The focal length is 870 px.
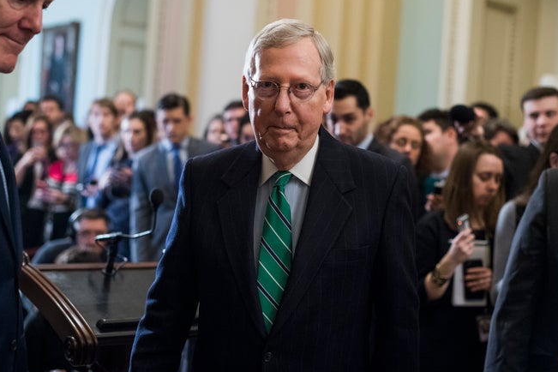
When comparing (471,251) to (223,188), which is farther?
(471,251)

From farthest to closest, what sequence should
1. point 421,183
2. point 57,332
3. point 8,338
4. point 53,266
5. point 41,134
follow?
point 41,134, point 421,183, point 53,266, point 57,332, point 8,338

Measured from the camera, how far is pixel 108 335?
2.37 metres

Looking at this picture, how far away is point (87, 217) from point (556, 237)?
3087 millimetres

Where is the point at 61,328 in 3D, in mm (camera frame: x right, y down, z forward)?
(-602, 395, 2403)

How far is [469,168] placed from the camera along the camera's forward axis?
13.1 feet

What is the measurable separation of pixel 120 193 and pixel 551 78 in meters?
3.32

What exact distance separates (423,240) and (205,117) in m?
4.98

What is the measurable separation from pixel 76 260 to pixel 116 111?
3.13 m

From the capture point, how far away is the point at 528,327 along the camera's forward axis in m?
2.60

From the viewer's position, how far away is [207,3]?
339 inches

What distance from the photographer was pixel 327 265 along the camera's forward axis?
78.8 inches

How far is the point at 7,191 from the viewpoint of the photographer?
204cm

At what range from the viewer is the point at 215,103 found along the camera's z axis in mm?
8410

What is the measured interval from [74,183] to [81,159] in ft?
0.69

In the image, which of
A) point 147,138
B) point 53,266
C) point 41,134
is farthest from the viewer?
point 41,134

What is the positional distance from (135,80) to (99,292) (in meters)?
10.5

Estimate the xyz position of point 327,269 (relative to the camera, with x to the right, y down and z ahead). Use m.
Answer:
(0.11, 0.19, 2.00)

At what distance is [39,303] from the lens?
2.52 m

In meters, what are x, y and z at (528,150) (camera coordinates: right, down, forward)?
(1.36, -0.19, 4.73)

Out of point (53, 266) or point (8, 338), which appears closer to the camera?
point (8, 338)

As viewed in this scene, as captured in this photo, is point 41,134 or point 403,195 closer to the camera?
point 403,195

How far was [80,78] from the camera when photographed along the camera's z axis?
13.0 meters
